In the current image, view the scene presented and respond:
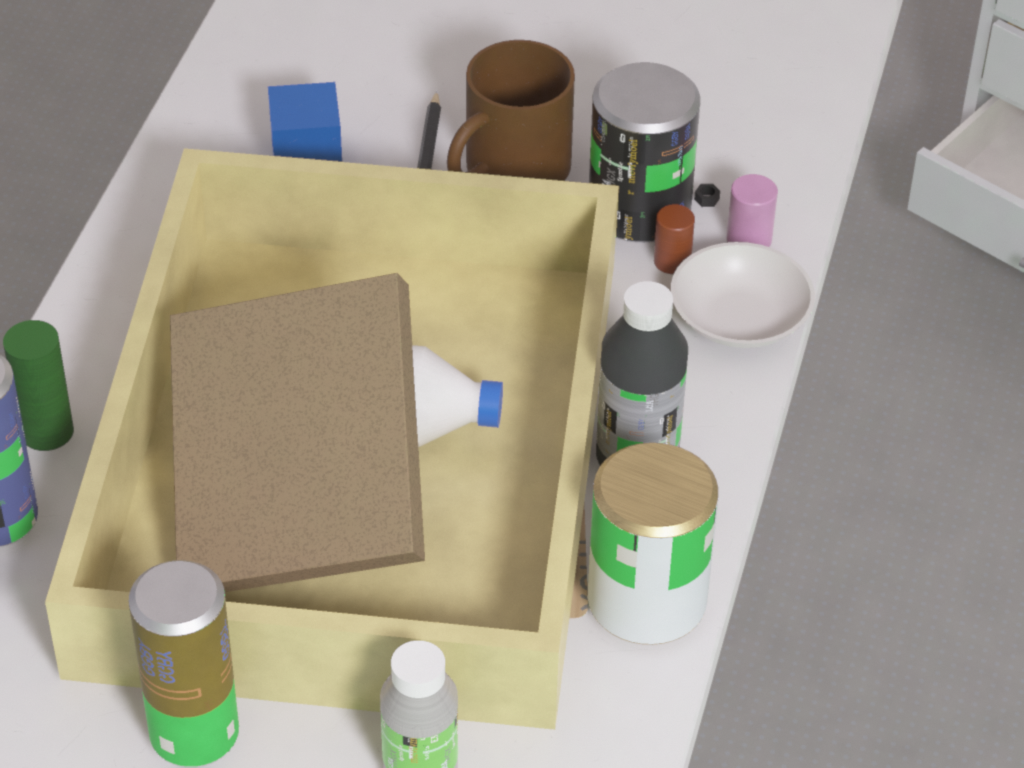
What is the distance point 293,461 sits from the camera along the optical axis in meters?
1.570

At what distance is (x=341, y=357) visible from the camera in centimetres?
158.2

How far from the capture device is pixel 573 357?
5.686ft

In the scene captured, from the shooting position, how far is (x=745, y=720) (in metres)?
2.608

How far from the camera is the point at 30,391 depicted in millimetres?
1632

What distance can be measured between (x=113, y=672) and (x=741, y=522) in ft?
1.336

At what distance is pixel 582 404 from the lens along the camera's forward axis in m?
1.605

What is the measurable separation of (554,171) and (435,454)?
0.890 ft

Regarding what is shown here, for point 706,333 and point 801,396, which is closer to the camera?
point 706,333

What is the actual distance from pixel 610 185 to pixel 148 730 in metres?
0.501

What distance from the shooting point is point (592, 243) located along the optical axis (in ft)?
5.595

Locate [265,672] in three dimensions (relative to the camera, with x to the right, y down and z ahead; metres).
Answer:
(-0.146, 0.171, 1.518)

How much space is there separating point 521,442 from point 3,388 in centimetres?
34.5

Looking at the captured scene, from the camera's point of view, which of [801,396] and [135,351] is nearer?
[135,351]

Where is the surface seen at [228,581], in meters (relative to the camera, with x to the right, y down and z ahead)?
(-0.172, 0.120, 1.559)

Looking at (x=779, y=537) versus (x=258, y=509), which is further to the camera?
(x=779, y=537)

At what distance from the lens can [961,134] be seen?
294.0cm
